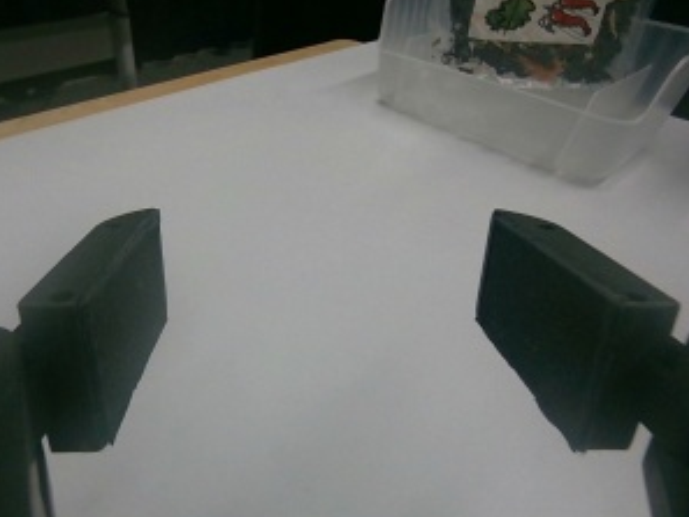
Distance of the spot at pixel 247,446 from the lens, in inches? Format: JSON
Answer:
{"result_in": 7.4}
At what distance from the camera does the spot at pixel 291,395 appear, in inches? Format: JSON
Answer:
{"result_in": 8.2}
In this image, which is closer: the spot at pixel 360,485 or the spot at pixel 557,191? Format: JSON
Answer:
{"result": "spot at pixel 360,485"}
The spot at pixel 530,19 — depth, in inches? Format: JSON
Answer:
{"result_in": 16.4}
What's the depth of the spot at pixel 84,376 in this frame, in inches? Format: JSON
Answer:
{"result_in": 2.9}
